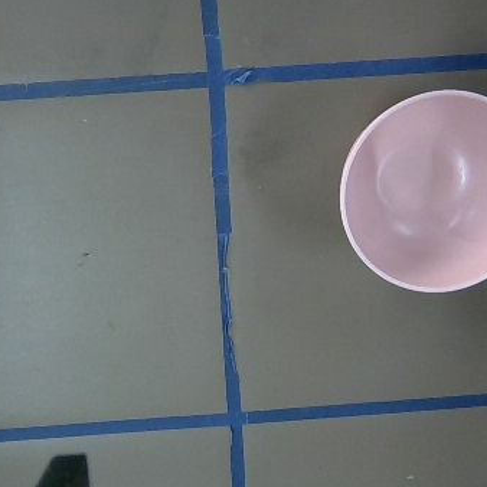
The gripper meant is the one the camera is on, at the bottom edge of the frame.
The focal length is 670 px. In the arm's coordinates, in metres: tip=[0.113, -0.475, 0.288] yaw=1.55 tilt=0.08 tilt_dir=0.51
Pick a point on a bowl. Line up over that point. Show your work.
Bowl: at (441, 189)
Where the gripper would land: (242, 238)
Error right in the image ~ 0.129 m
Error up in the image ~ 0.031 m
Image right, in the arm's axes = (cos(yaw), sin(yaw)) = (cos(1.55), sin(1.55)) = (0.021, 1.000)
Image up, in the arm's axes = (-sin(yaw), cos(yaw)) = (-1.000, 0.021)
Move = error right * image right + error up * image up = 0.129 * (0.021, 1.000) + 0.031 * (-1.000, 0.021) = (-0.028, 0.130) m
Goal = tip + move = (0.113, -0.475) + (-0.028, 0.130) = (0.085, -0.345) m
Length of the move = sqrt((-0.028)**2 + 0.130**2) = 0.133 m
Lined up before the move (within 0.02 m)? 0.133 >= 0.02, so no
